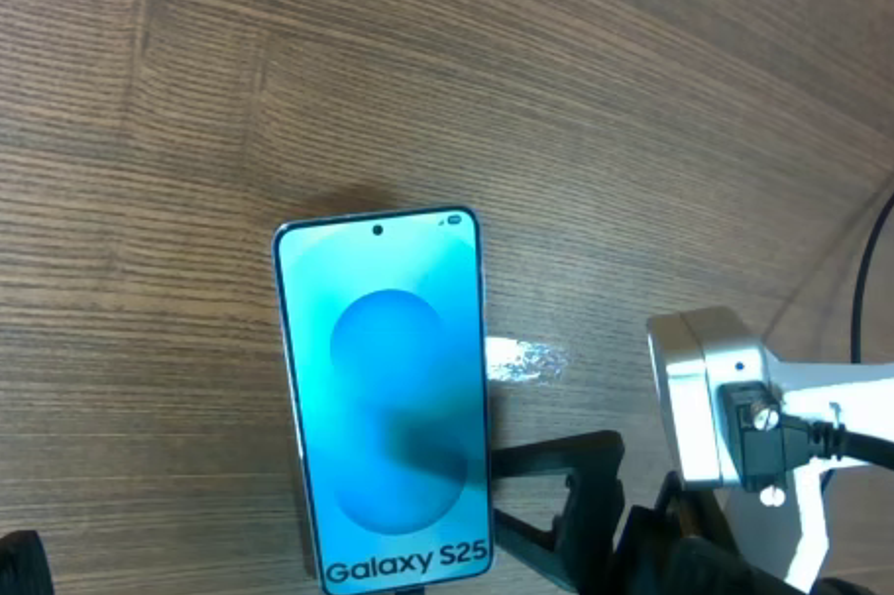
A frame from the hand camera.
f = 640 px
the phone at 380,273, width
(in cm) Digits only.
6.5

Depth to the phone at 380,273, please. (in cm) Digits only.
20.1

